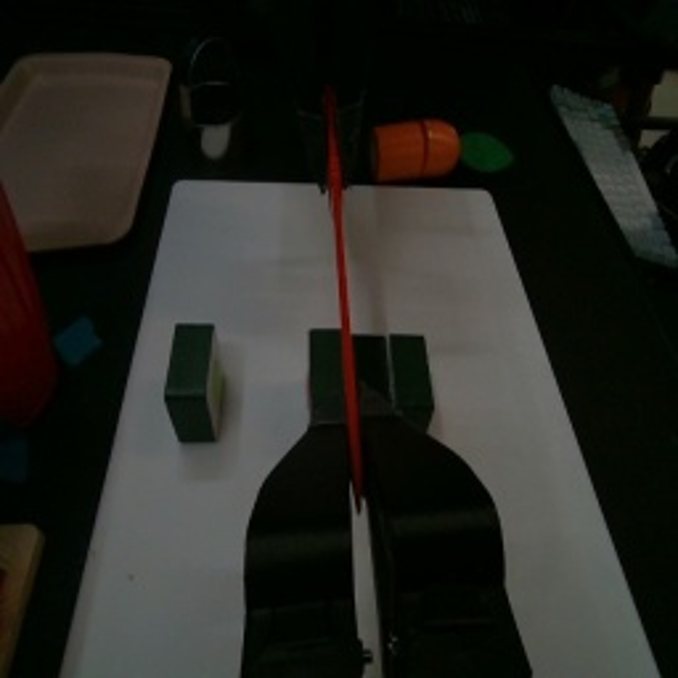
Q1. What distance separates point (226, 229) from the camera? Tell me briefly.
A1. Looking through the camera, point (226, 229) is about 30.6 cm away.

Q2. What distance separates point (560, 552) from the camera? Tell me briefly.
A2. Looking through the camera, point (560, 552) is about 19.8 cm away.

Q3. What distance separates point (652, 607) from the camera? Tell me briefly.
A3. Looking through the camera, point (652, 607) is about 18.7 cm away.

